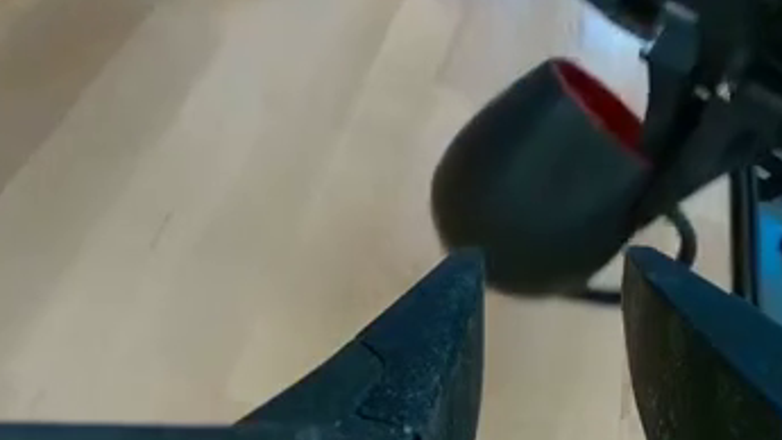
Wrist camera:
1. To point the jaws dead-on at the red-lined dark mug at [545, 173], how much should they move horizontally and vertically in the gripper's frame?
Move the gripper 1.8 cm right and 7.2 cm down.
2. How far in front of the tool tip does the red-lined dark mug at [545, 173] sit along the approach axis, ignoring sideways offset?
21.7 cm along the approach axis.
